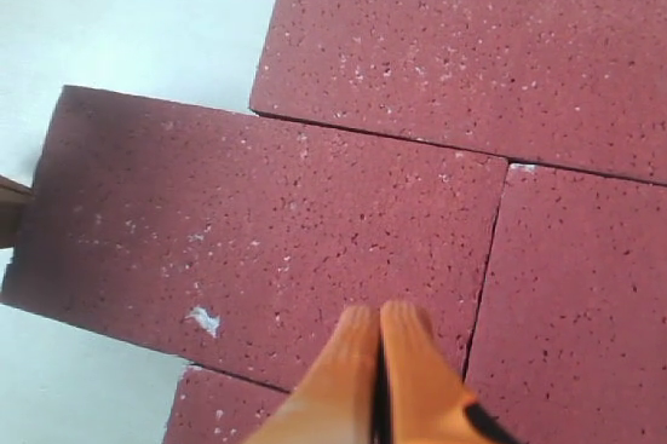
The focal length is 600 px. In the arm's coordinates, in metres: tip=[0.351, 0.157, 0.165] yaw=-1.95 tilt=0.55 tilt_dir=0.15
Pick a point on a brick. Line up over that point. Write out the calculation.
Brick: pixel (622, 355)
Spot straight below the gripper: (473, 302)
Offset right in the picture: about 0.057 m
Offset up in the picture: about -0.017 m
Picture right, in the arm's axes = (cos(yaw), sin(yaw)) = (cos(-1.95), sin(-1.95)) = (-0.370, -0.929)
Picture up, in the arm's axes = (-sin(yaw), cos(yaw)) = (0.929, -0.370)
Move = offset right * picture right + offset up * picture up = 0.057 * (-0.370, -0.929) + (-0.017) * (0.929, -0.370) = (-0.037, -0.047) m
Goal = tip + move = (0.351, 0.157) + (-0.037, -0.047) = (0.314, 0.110) m
Length of the move = sqrt((-0.037)^2 + (-0.047)^2) = 0.060 m
Lined up to begin with (within 0.02 m)? 0.060 >= 0.02, so no
